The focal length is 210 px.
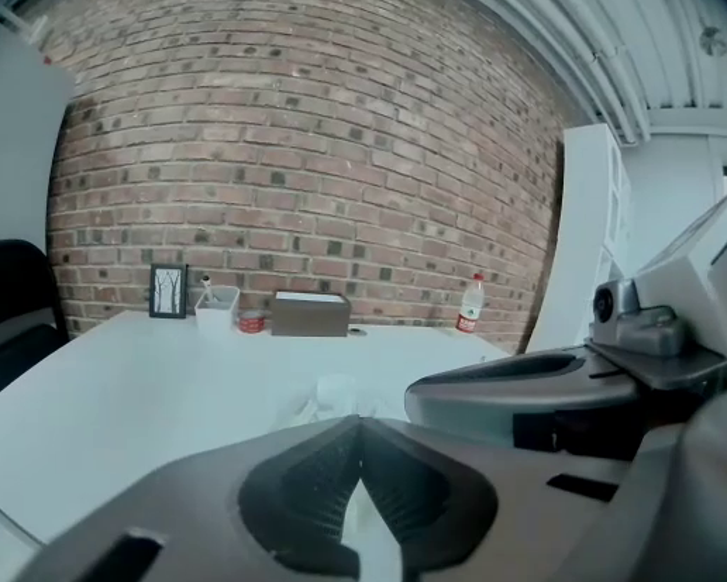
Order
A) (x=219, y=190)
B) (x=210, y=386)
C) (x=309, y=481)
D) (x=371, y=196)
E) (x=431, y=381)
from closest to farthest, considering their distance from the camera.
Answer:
(x=309, y=481) → (x=431, y=381) → (x=210, y=386) → (x=219, y=190) → (x=371, y=196)

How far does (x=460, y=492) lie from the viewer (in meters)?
0.040

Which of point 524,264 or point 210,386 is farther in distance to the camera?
point 524,264

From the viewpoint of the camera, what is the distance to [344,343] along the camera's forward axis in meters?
0.523

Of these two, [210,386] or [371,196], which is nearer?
[210,386]

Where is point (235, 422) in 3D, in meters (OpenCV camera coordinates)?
(-0.171, 0.172, 0.226)

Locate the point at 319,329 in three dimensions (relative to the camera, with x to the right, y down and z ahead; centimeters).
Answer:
(-11.3, 9.6, 52.5)

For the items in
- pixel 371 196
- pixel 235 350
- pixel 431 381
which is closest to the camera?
pixel 431 381

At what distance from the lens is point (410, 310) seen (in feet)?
2.478

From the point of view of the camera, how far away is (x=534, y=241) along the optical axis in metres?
0.921

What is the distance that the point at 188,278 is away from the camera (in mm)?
496

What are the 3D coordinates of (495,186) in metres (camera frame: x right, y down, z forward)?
(0.538, -0.438, 0.764)

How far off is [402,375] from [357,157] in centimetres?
60.2

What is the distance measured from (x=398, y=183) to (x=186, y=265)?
2.177 feet

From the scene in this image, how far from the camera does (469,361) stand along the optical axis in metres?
0.518

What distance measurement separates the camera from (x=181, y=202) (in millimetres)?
449

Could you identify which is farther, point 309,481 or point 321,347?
point 321,347

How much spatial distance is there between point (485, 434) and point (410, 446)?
0.103ft

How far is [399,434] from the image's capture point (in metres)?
0.078

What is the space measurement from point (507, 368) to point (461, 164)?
837mm

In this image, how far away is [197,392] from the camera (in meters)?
0.255

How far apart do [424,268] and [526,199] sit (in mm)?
671
